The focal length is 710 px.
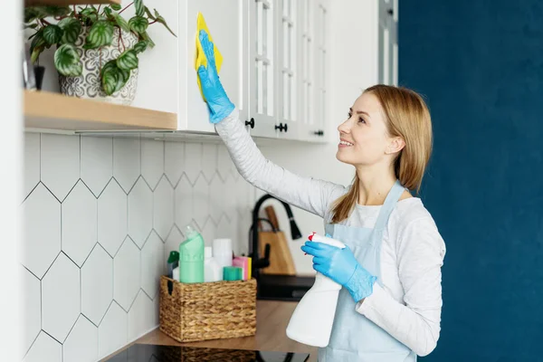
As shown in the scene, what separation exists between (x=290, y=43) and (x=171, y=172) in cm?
63

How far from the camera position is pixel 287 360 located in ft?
6.64

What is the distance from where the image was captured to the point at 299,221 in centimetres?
324

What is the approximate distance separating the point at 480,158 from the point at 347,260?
235 centimetres

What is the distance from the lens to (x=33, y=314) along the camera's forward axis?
1.65 m

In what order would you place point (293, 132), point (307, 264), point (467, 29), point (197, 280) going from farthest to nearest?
point (467, 29)
point (307, 264)
point (293, 132)
point (197, 280)

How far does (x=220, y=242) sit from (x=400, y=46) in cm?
212

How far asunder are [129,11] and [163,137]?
0.48 m

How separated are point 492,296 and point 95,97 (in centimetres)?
296

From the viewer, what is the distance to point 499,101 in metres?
3.79

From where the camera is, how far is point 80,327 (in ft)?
6.11

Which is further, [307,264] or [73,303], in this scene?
[307,264]

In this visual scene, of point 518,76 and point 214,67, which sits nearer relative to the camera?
point 214,67

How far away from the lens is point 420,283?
1.69 metres

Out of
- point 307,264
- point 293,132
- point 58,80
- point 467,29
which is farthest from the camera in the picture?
point 467,29

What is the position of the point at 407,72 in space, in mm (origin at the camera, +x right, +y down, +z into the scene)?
(771, -612, 3994)

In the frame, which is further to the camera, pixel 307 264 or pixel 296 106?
pixel 307 264

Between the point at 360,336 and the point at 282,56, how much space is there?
3.48ft

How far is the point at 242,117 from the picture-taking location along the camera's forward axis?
1947 millimetres

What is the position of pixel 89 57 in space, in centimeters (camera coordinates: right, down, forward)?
(-36, -24, 139)

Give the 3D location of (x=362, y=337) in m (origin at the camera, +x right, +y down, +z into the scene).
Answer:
(0.23, 0.40, 1.80)

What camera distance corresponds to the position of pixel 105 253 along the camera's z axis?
6.50 feet

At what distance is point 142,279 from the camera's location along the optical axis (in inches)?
87.4
